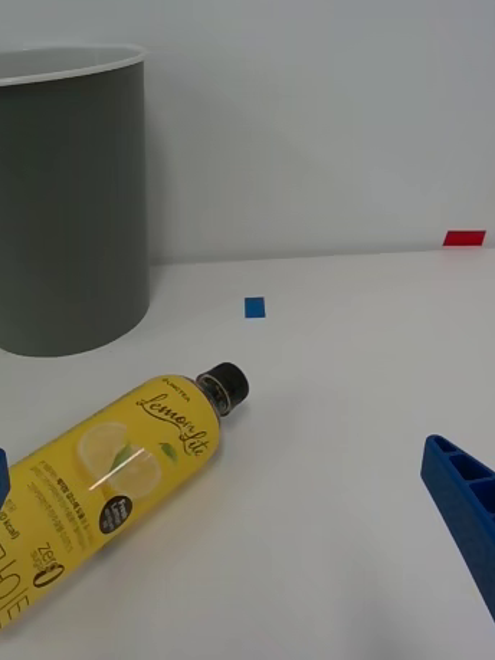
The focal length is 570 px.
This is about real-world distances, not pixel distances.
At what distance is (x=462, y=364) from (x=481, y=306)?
102mm

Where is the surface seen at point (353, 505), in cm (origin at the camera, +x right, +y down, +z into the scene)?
(6.3, 10.5, 35.0)

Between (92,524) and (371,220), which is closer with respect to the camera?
(92,524)

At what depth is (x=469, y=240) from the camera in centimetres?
65.1

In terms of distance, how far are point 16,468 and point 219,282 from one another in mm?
334

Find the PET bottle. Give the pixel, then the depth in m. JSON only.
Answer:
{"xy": [105, 480], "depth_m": 0.297}

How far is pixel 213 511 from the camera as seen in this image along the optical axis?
346mm

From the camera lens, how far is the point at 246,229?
62.6cm

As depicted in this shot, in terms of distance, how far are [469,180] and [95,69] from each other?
0.417 m

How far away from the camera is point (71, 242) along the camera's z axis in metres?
0.425

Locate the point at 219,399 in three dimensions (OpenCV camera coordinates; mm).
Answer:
(-19, 45, 376)

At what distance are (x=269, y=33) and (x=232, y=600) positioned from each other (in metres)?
0.468

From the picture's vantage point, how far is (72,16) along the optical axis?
0.491 meters

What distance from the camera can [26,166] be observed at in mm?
375

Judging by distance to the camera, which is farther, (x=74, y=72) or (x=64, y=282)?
(x=64, y=282)

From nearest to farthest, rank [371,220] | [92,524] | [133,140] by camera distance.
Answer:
[92,524]
[133,140]
[371,220]

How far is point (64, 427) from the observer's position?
40.7cm

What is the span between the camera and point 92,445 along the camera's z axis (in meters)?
0.306
